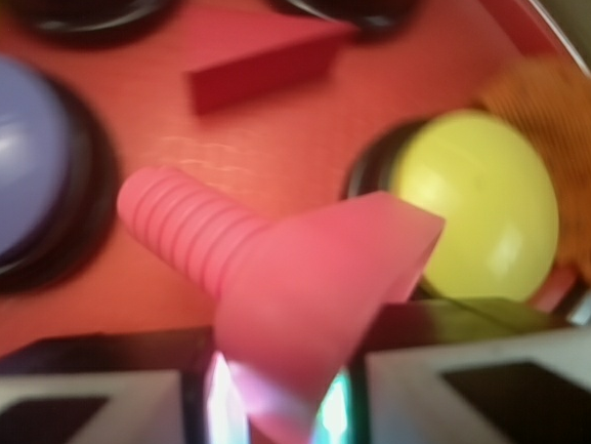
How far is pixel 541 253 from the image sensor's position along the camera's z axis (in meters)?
0.13

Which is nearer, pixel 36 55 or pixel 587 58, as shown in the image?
pixel 36 55

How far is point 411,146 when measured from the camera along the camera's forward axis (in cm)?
12.6

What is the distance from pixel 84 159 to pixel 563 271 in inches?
8.16

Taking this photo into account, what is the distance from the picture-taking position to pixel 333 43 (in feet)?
0.44

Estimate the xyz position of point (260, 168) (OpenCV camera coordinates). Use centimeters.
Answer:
(-1.5, -2.3, 14.3)

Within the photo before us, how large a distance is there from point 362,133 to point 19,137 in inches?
5.14

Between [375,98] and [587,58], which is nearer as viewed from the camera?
[375,98]

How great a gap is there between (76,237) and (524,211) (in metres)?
0.16

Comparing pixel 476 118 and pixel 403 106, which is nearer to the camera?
pixel 476 118

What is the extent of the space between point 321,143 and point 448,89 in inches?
2.98

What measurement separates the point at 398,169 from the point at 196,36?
0.281ft

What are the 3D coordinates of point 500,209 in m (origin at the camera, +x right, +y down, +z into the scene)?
(0.074, -0.005, 0.123)

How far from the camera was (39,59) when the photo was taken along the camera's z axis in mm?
132

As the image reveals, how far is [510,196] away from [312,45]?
3.67 inches

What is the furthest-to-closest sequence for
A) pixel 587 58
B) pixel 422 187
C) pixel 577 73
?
pixel 587 58
pixel 577 73
pixel 422 187

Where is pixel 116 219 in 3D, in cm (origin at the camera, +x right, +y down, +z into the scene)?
(-7.0, -0.1, 12.8)

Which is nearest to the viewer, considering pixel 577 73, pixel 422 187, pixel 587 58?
pixel 422 187

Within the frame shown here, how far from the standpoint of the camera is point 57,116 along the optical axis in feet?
0.33

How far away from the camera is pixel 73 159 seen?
103 mm

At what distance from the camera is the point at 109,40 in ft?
0.45

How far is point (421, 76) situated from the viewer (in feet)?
0.56

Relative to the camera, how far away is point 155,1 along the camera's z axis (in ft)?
0.45
